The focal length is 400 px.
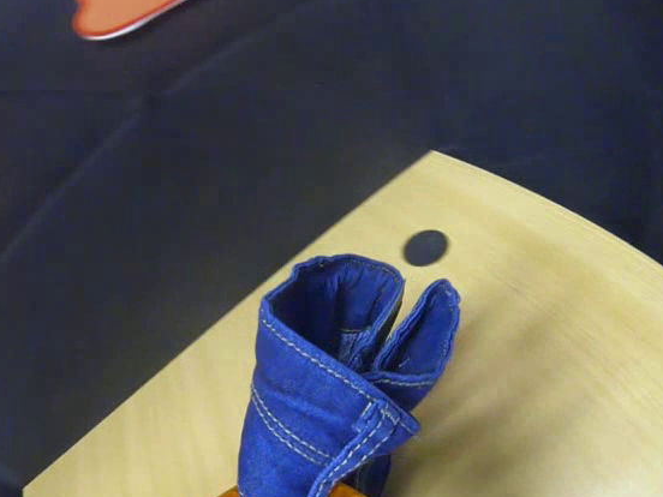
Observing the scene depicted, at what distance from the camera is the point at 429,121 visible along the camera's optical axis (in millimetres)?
468

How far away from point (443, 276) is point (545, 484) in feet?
0.789

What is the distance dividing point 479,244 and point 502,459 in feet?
0.787

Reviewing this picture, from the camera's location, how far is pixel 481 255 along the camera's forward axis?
373 mm

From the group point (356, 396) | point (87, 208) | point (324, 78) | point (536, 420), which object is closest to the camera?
point (356, 396)

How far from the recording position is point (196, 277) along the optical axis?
43.2 cm

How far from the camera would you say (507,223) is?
384 millimetres

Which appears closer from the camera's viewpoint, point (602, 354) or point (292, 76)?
point (602, 354)

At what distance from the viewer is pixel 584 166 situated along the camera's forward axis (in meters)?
0.513

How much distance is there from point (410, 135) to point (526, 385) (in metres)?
0.358

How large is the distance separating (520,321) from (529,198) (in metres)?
0.179

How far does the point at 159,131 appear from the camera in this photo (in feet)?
1.011

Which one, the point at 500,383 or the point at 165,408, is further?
the point at 165,408

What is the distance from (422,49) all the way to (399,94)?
0.073m

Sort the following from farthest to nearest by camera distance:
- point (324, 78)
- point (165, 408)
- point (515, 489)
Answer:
1. point (165, 408)
2. point (324, 78)
3. point (515, 489)

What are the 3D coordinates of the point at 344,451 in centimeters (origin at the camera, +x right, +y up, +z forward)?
(0.5, -6.7, 9.7)

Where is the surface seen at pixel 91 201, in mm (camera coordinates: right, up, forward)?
(-219, 61, 307)

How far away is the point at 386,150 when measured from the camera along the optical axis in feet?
1.540

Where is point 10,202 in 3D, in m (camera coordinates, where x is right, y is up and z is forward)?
(-0.283, 0.067, 0.256)

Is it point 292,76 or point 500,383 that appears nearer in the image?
point 500,383

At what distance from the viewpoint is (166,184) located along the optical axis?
34.4 cm

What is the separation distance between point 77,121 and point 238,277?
0.289 metres

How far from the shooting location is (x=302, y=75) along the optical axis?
0.346 meters
